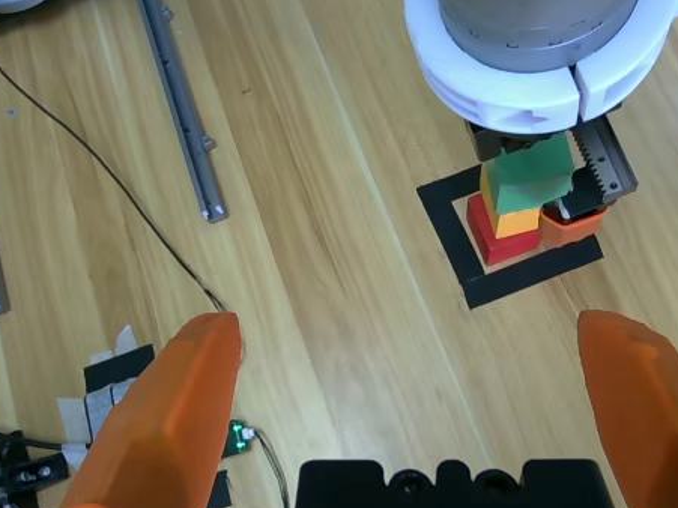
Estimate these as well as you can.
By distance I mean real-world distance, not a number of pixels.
Input: Between the point at (242,483) and the point at (78,218), what's the distance? No need to be exact.
Output: approx. 25 centimeters
Input: How far is the point at (317,241) to the point at (651,47)? No need to be exact.
Output: approx. 30 centimeters
Input: Distance of the point at (444,53) from the lens? No need to be exact.
Output: approx. 20 centimeters
